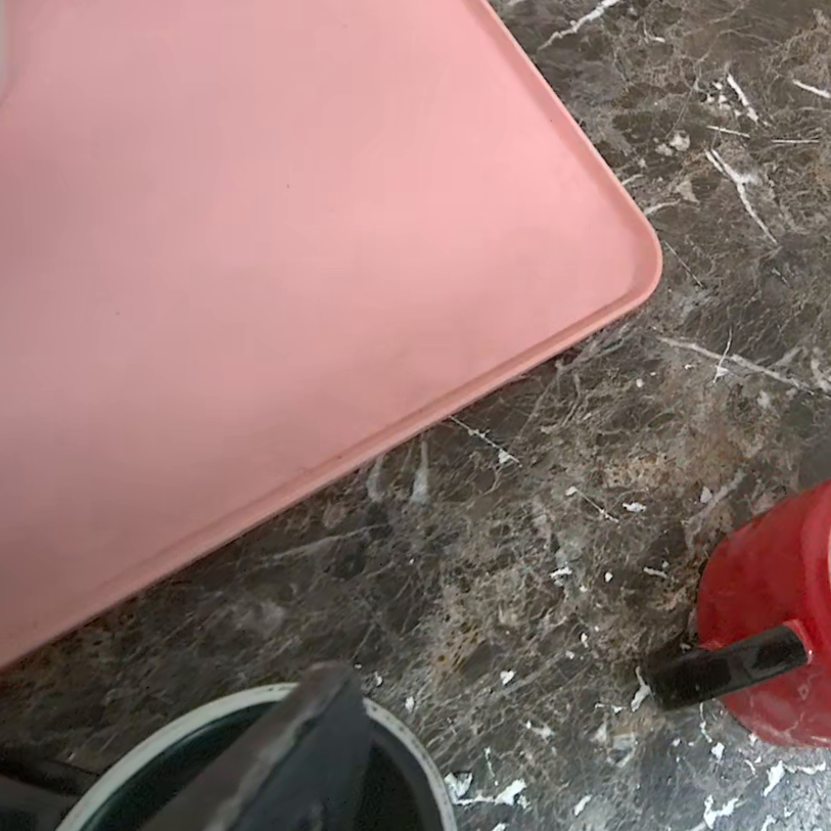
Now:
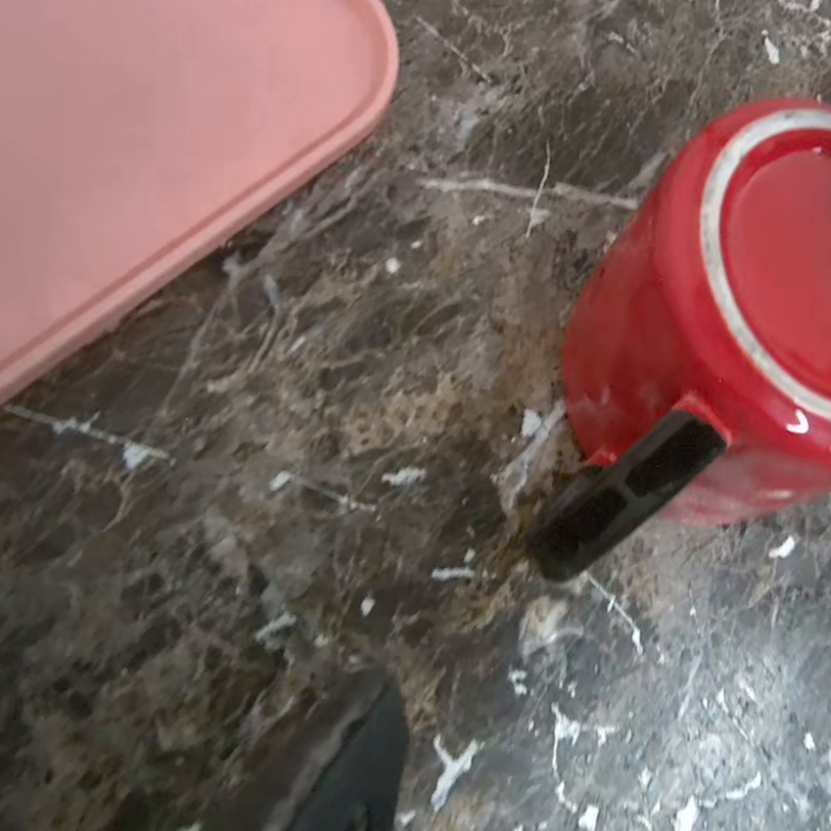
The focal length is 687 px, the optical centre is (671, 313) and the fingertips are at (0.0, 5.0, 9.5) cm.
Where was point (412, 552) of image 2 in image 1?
[634, 553]
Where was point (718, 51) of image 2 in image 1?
out of view
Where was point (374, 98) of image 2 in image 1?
[646, 287]
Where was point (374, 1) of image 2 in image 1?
[651, 231]
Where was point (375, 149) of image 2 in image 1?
[637, 314]
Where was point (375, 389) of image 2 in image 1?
[624, 452]
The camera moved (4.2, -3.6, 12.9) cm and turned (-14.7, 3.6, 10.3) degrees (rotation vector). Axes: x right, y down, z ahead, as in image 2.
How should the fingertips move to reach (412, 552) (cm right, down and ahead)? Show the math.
Same point in image 1: (634, 553)
Lens distortion: small
With the camera's turn undone = (634, 553) rotated by (14.7, -3.6, -10.3) degrees = (620, 375)
Parallax in x = 620 - 412 = 208 px
Pixels from centre = 620 - 671 = -51 px
Depth = (focal length × move right - pixels from centre × move ahead) / parallax = (687 × 4.2 - (-51) × 12.9) / 208 = (2885.4 - (-657.9)) / 208 = 3543.3 / 208 = 17.0 cm
Right of the camera ≈ -6.4 cm
Down from the camera ≈ 5.6 cm
Offset = (right, down, depth) - fingertips = (-6.4, 5.6, 17.0) - (0.0, 5.0, 9.5) = (-6.4, 0.6, 7.5) cm
Between the fingers? no
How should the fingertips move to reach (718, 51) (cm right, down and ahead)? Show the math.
Same point in image 1: out of view, so can't triangulate
Depth ≈ 26.8 cm
Right of the camera ≈ 1.8 cm
Down from the camera ≈ -9.6 cm
Offset = (right, down, depth) - fingertips = (1.8, -9.6, 26.8) - (0.0, 5.0, 9.5) = (1.8, -14.6, 17.3) cm
Between the fingers? no
